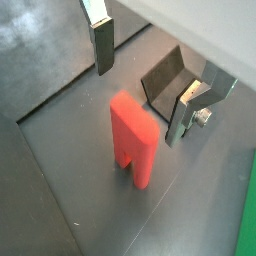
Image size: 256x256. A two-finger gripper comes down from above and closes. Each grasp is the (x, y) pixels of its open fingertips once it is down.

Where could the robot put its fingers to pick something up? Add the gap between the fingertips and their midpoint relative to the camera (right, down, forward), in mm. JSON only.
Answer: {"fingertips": [[106, 115], [161, 166]], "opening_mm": 87, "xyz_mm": [9, 9, 195]}

